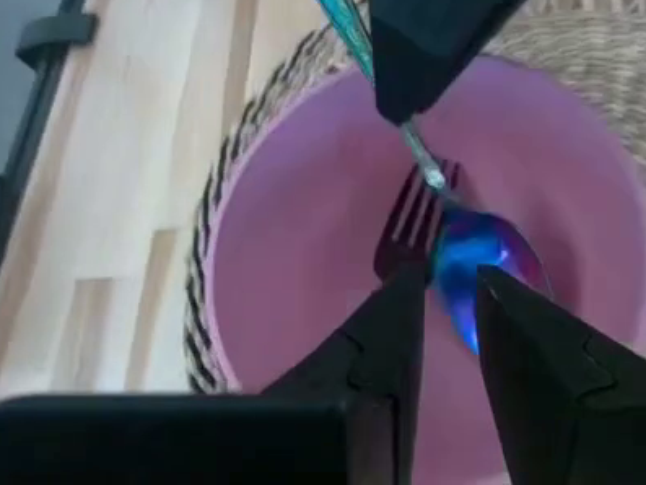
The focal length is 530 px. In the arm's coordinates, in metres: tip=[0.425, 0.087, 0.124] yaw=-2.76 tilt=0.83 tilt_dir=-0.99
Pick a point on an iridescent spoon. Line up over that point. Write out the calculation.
Iridescent spoon: pixel (480, 240)
Spot straight below the gripper: (490, 370)
Gap right in the image ≈ 0.002 m
Gap up in the image ≈ 0.040 m
Image right, in the arm's axes = (cos(yaw), sin(yaw)) = (cos(-2.76), sin(-2.76)) = (-0.928, -0.372)
Image up, in the arm's axes = (-sin(yaw), cos(yaw)) = (0.372, -0.928)
Move = gap right × image right + gap up × image up = 0.002 × (-0.928, -0.372) + 0.040 × (0.372, -0.928) = (0.013, -0.038) m
Target = tip + move = (0.425, 0.087) + (0.013, -0.038) = (0.438, 0.049) m
Distance to move = √(0.013² + (-0.038)²) = 0.040 m
Lined up before the move (within 0.02 m)? 0.040 ≥ 0.02, so no
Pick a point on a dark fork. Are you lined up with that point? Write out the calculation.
Dark fork: pixel (404, 246)
Spot straight below the gripper: (490, 370)
Gap right in the image ≈ -0.030 m
Gap up in the image ≈ 0.044 m
Image right, in the arm's axes = (cos(yaw), sin(yaw)) = (cos(-2.76), sin(-2.76)) = (-0.928, -0.372)
Image up, in the arm's axes = (-sin(yaw), cos(yaw)) = (0.372, -0.928)
Move = gap right × image right + gap up × image up = -0.030 × (-0.928, -0.372) + 0.044 × (0.372, -0.928) = (0.044, -0.030) m
Target = tip + move = (0.425, 0.087) + (0.044, -0.030) = (0.469, 0.057) m
Distance to move = √(0.044² + (-0.030)²) = 0.053 m
Lined up (within 0.02 m)? 0.053 ≥ 0.02, so no
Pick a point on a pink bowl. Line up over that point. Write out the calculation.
Pink bowl: pixel (313, 184)
Spot straight below the gripper: (490, 370)
Gap right in the image ≈ -0.066 m
Gap up in the image ≈ 0.071 m
Image right, in the arm's axes = (cos(yaw), sin(yaw)) = (cos(-2.76), sin(-2.76)) = (-0.928, -0.372)
Image up, in the arm's axes = (-sin(yaw), cos(yaw)) = (0.372, -0.928)
Move = gap right × image right + gap up × image up = -0.066 × (-0.928, -0.372) + 0.071 × (0.372, -0.928) = (0.088, -0.041) m
Target = tip + move = (0.425, 0.087) + (0.088, -0.041) = (0.513, 0.046) m
Distance to move = √(0.088² + (-0.041)²) = 0.097 m
Lined up before the move (within 0.02 m)? 0.097 ≥ 0.02, so no
